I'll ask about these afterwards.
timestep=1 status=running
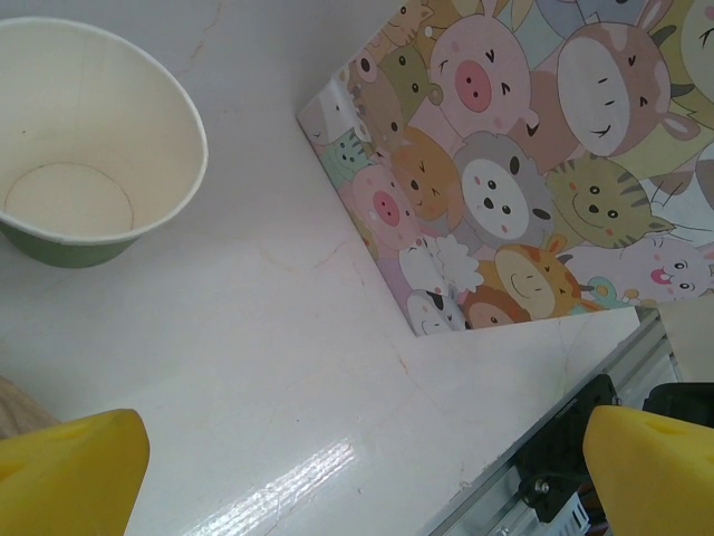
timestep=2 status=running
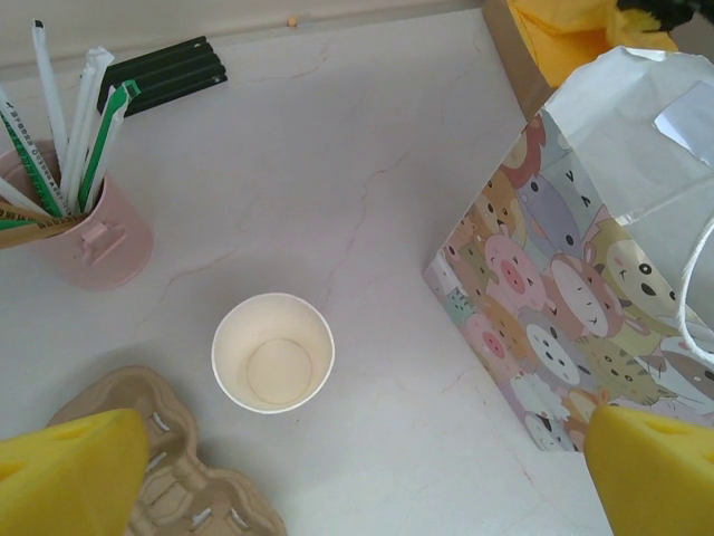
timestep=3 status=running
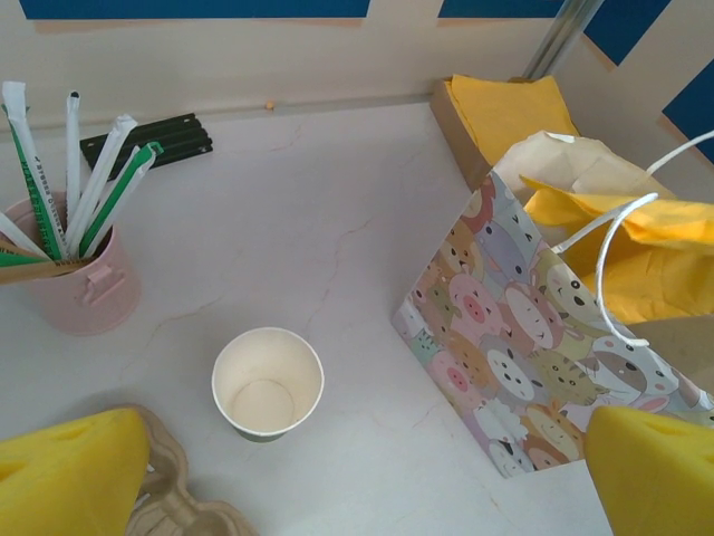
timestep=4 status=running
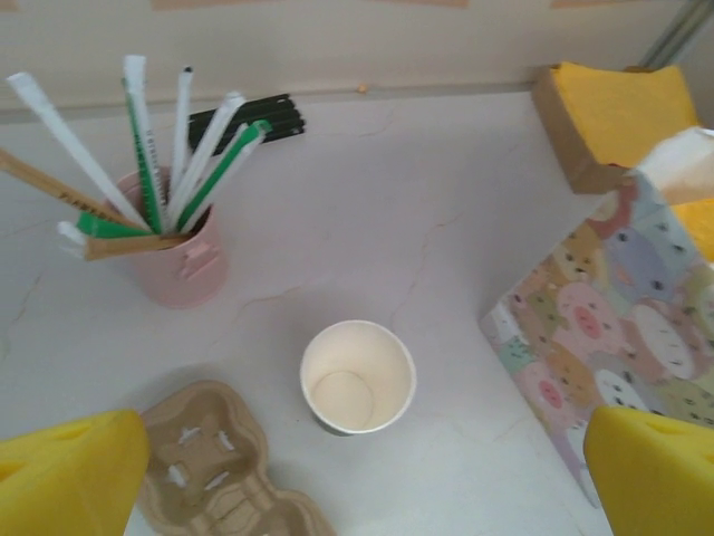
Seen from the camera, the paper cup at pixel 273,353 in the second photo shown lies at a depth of 41.9 centimetres.
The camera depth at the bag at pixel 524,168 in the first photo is 22.7 centimetres.
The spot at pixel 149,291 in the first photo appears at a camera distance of 26.4 centimetres.
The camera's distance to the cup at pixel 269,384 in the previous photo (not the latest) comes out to 45.0 centimetres.
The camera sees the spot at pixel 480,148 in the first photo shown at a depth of 24.2 centimetres.
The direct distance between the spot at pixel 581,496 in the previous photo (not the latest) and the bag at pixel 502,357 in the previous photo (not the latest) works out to 23.2 centimetres.
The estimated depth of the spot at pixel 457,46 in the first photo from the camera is 22.5 centimetres.
